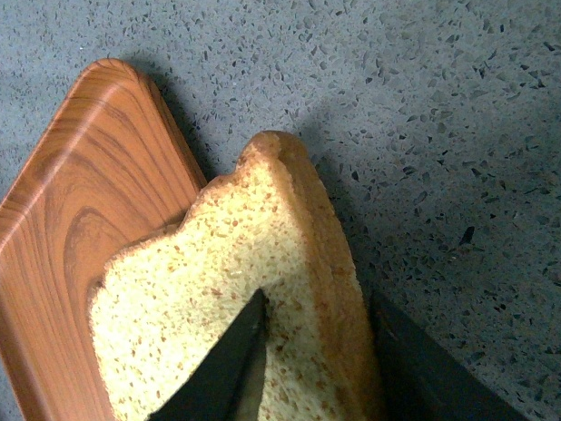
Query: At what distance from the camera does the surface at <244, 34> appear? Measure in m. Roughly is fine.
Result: 0.12 m or so.
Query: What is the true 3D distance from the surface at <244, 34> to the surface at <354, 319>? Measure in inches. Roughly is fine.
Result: Around 4 in.
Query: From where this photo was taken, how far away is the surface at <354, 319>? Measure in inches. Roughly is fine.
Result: The surface at <354, 319> sits about 3 in away.
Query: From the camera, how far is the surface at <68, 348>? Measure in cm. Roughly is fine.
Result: That's 20 cm.
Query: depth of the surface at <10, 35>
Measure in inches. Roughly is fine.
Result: I'd estimate 8 in.
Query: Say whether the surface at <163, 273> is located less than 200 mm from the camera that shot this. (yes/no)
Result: Yes.
